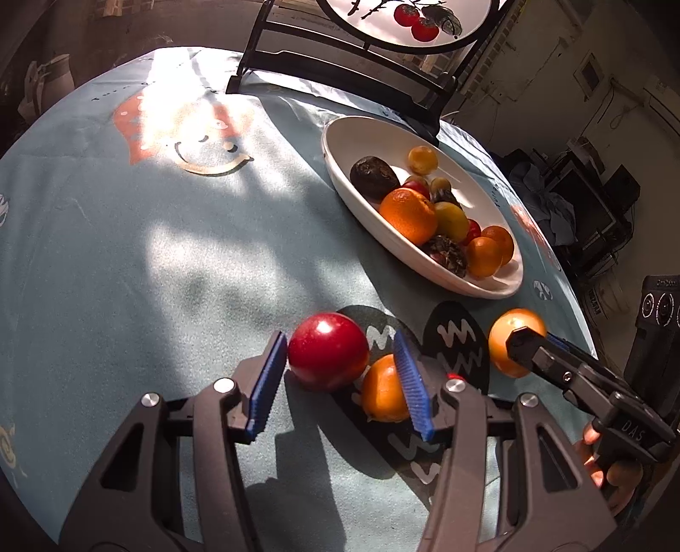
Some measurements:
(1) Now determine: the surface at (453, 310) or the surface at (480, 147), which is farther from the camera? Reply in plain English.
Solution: As for the surface at (453, 310) and the surface at (480, 147), the farther away is the surface at (480, 147).
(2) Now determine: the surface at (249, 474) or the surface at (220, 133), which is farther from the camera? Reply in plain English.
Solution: As for the surface at (249, 474) and the surface at (220, 133), the farther away is the surface at (220, 133).
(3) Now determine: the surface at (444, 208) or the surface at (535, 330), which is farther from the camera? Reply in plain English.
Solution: As for the surface at (444, 208) and the surface at (535, 330), the farther away is the surface at (444, 208).
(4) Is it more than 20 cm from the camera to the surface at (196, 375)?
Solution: No.
